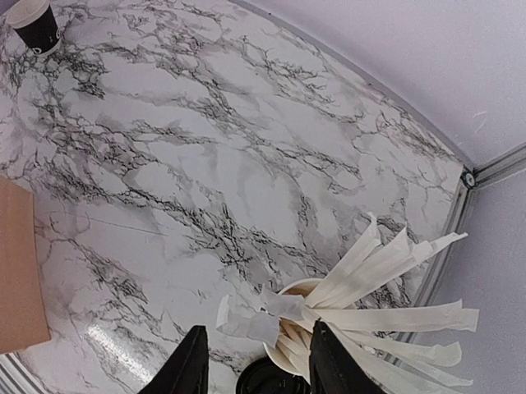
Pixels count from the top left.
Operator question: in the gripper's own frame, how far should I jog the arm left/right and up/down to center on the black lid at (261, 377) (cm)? right: 0.6 cm, down: 23.4 cm
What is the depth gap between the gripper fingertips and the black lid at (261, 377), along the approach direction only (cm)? 10.3 cm
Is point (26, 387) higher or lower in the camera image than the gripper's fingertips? lower
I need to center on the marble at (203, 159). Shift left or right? left
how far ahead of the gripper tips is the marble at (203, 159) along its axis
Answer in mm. 293 mm
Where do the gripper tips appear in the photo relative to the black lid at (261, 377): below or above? above
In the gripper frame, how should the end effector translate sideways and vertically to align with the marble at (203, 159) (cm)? left: 7.0 cm, down: 3.2 cm
